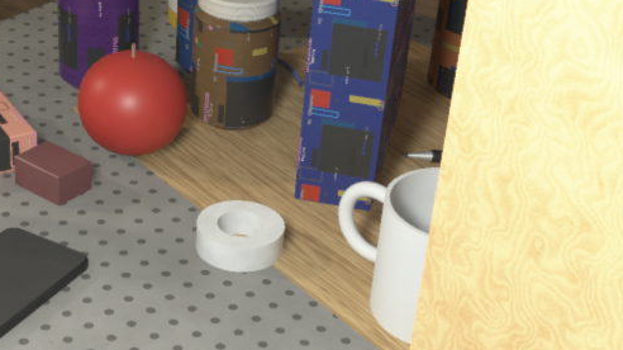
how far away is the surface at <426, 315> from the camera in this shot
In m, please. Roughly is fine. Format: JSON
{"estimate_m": 0.57}
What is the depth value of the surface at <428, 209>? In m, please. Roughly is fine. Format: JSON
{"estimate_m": 0.80}
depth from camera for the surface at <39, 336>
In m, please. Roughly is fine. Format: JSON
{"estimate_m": 0.73}
